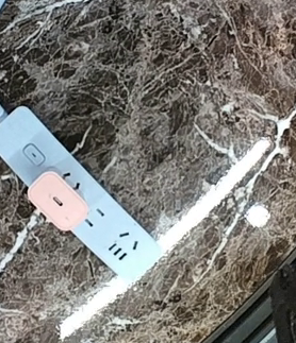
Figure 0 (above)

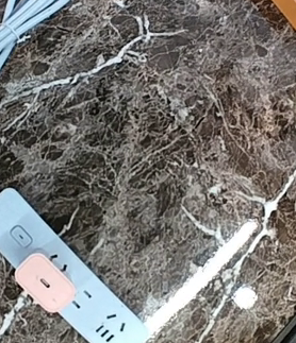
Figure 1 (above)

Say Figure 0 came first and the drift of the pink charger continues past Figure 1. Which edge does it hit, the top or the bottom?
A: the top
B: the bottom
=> B
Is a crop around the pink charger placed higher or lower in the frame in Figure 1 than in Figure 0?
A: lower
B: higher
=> A
